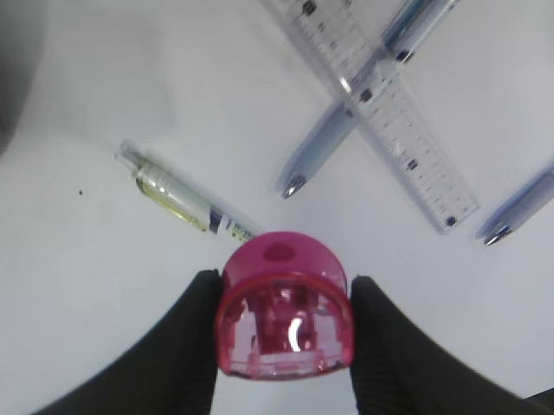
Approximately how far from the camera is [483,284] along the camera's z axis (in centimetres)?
27.9

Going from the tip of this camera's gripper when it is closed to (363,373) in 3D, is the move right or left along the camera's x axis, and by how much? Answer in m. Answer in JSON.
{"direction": "right", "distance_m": 0.018}

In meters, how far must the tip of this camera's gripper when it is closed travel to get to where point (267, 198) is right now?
0.117

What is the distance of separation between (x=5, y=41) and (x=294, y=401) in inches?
10.30

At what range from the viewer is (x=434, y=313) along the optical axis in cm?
28.0

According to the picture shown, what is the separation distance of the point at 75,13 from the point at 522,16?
21.9 cm

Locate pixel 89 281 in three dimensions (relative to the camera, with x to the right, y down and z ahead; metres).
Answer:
(-0.102, 0.048, 0.233)

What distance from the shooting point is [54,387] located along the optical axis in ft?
0.824

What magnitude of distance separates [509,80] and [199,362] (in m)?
0.225

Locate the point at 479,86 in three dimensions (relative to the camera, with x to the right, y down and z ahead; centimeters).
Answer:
(10.9, -5.8, 23.2)

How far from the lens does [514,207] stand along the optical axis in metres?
0.260

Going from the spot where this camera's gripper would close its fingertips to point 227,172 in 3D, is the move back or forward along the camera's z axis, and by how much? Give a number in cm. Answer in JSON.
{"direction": "forward", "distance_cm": 10.4}

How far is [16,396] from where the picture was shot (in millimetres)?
249

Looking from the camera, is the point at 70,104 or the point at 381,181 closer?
the point at 70,104

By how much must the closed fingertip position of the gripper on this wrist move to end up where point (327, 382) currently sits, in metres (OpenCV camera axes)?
(0.031, 0.094, 0.164)

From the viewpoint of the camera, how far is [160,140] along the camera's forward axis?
8.41 inches

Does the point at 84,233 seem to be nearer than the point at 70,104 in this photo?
No

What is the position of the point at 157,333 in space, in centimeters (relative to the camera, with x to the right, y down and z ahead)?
(-2.4, 2.8, 8.7)

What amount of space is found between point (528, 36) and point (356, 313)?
0.662 feet

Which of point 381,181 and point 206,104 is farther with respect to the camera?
point 381,181

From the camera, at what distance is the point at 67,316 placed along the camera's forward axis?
238 mm

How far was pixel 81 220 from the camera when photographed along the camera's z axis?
221mm

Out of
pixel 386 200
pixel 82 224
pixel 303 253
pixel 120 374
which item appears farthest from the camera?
pixel 386 200

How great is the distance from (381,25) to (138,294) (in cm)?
19.2

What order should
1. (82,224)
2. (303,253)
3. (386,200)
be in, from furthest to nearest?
(386,200) > (82,224) > (303,253)

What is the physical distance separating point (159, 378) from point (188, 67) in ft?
0.535

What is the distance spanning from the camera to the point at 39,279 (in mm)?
228
